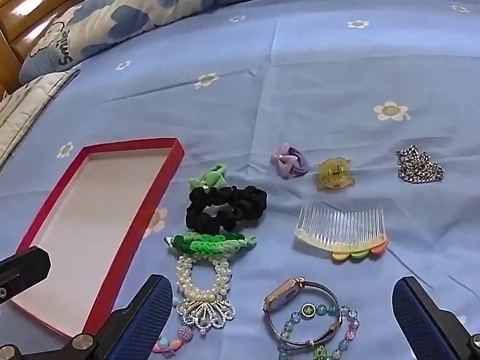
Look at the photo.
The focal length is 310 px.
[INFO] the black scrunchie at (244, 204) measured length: 8.4 centimetres
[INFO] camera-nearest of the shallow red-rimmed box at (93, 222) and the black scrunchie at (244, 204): the black scrunchie
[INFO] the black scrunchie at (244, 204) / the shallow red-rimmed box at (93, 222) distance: 22.9 centimetres
